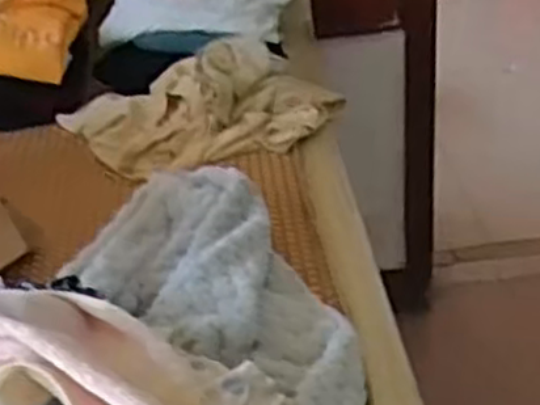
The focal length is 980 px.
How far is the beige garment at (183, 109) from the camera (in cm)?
148.0
